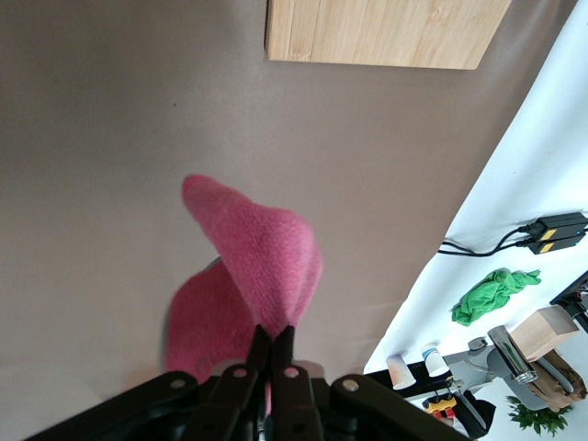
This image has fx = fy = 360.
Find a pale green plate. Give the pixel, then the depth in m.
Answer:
No pale green plate in view, so I can't say.
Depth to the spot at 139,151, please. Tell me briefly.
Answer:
That's 0.38 meters.
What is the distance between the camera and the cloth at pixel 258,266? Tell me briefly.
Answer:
Around 0.14 meters.
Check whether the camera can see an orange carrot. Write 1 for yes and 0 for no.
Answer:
0
